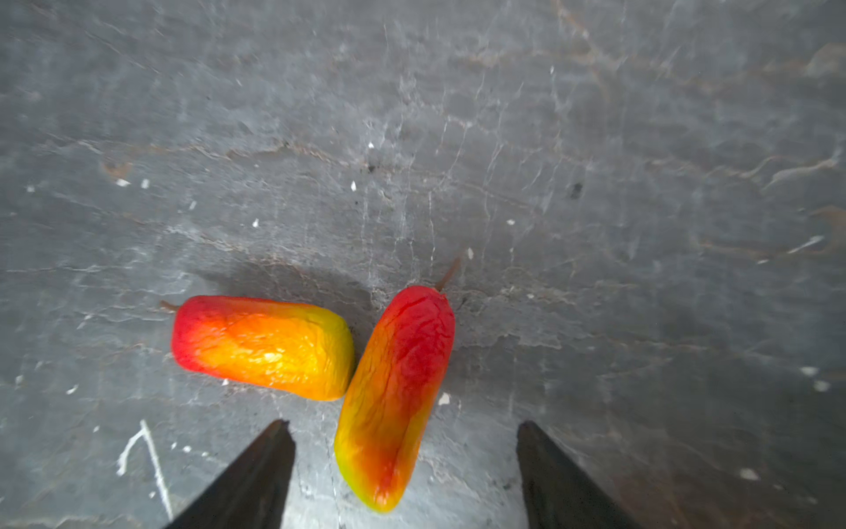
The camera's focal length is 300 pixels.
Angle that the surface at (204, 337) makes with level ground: 4 deg
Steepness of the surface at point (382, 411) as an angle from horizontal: 12 deg
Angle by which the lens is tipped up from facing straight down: 8 deg
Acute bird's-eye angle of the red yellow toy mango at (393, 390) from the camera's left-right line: 70 deg
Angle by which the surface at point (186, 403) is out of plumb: 90 deg
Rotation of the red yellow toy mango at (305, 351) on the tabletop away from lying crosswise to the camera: 12 deg
